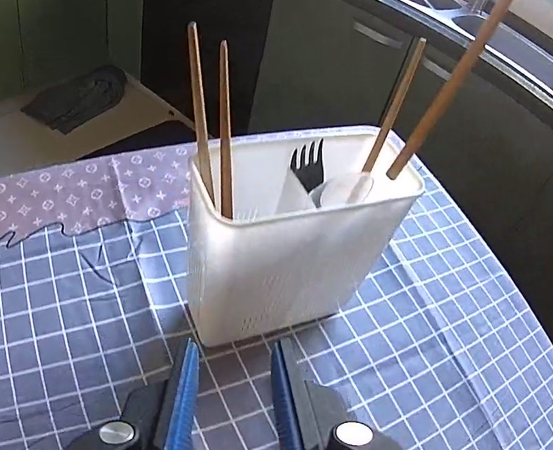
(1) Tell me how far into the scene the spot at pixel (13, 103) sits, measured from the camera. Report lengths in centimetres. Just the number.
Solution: 154.8
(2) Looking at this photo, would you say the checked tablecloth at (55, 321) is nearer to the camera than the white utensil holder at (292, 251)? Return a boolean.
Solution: false
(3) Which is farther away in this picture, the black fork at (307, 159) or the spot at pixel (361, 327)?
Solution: spot at pixel (361, 327)
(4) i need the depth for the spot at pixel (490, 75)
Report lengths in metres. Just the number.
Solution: 0.754
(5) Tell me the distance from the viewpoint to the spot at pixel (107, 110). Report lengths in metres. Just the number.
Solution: 1.658
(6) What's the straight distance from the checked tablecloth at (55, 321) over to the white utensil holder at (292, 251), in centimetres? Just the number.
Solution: 21.0
